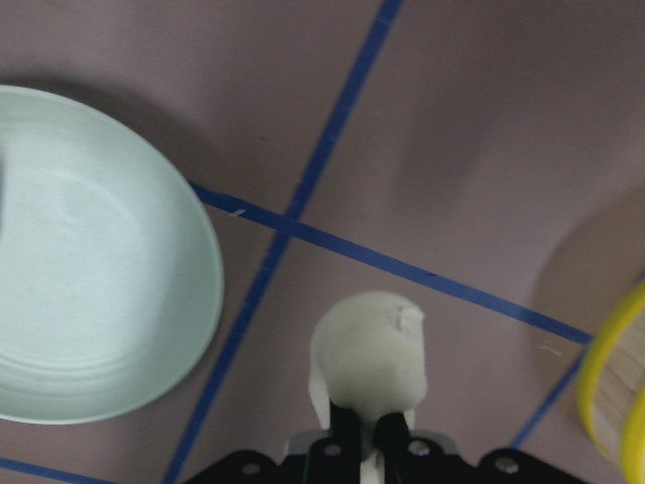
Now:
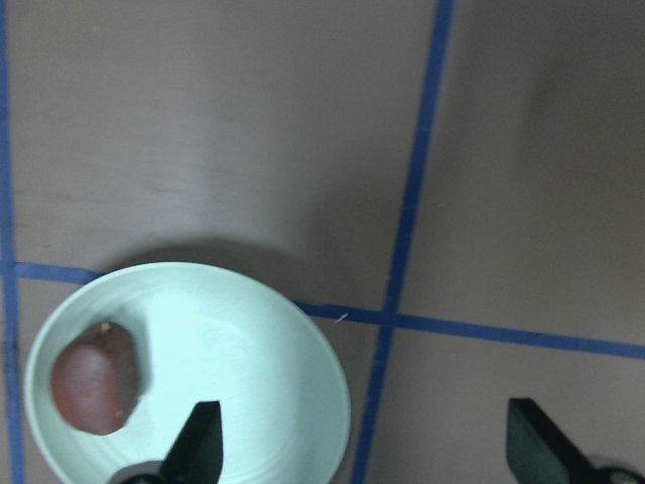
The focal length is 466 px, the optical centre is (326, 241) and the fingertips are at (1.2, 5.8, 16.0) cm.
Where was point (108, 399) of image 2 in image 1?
out of view
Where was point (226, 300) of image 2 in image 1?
[108, 161]
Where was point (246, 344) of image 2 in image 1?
[121, 217]
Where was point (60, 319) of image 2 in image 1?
out of view
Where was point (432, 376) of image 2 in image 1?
[317, 295]
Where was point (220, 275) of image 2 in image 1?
[106, 126]
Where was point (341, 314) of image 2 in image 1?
[238, 208]
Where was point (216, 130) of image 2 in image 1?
out of view
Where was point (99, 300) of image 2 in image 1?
out of view
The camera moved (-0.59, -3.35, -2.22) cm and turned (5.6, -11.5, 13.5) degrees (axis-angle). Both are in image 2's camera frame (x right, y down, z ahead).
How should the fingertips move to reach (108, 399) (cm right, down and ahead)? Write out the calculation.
In image 1: out of view, so can't triangulate
Estimated depth ≈ 27.3 cm
Right of the camera = (x − centre x) × depth / focal length = (108 − 326) × 27.3 / 466 = -12.8 cm
Down from the camera = (y − centre y) × depth / focal length = (399 − 241) × 27.3 / 466 = 9.3 cm
From the fingertips = (right, down, depth) − fingertips = (-12.8, 9.3, 27.3) − (1.2, 5.8, 16.0) = (-14.0, 3.5, 11.3) cm
Between the fingers? no
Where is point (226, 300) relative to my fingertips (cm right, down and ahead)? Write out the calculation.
In image 1: (108, 161)
Lens distortion: small
With the camera's turn undone = (108, 161) rotated by (-5.6, 11.5, -13.5) degrees = (208, 249)
Parallax in y = 249 − 300 = -51 px
Pixels from centre = 249 − 241 = 8 px
Depth = (focal length × move down − pixels from centre × move ahead) / parallax = (466 × (-3.35) − 8 × (-2.22)) / (-51) = (-1561.1 − (-17.76)) / (-51) = -1543.34 / (-51) = 30.3 cm
Right of the camera = (x − centre x) × depth / focal length = (226 − 326) × 30.3 / 466 = -6.5 cm
Down from the camera = (y − centre y) × depth / focal length = (300 − 241) × 30.3 / 466 = 3.8 cm
From the fingertips = (right, down, depth) − fingertips = (-6.5, 3.8, 30.3) − (1.2, 5.8, 16.0) = (-7.7, -2.0, 14.3) cm
Between the fingers? no
